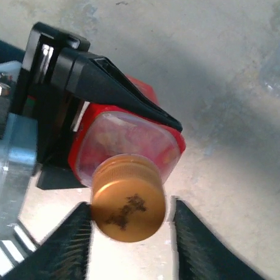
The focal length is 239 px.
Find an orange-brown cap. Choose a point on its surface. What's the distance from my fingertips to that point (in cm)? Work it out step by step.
Where the fingertips would meet: pixel (132, 213), depth: about 9.6 cm
Orange-brown cap: pixel (128, 198), depth: about 8.9 cm
Forward = object depth - fingertip depth = 8.9 - 9.6 = -0.7 cm
Right of the fingertips: about -0.1 cm
Down from the fingertips: about -0.8 cm
Total distance = sqrt(forward^2 + right^2 + down^2) = sqrt((-0.7)^2 + (-0.1)^2 + (-0.8)^2) = 1.1 cm
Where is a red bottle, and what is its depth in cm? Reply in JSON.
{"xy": [129, 134], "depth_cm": 12.3}
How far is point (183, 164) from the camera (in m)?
0.331
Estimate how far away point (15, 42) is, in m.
0.437
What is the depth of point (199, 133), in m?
0.339
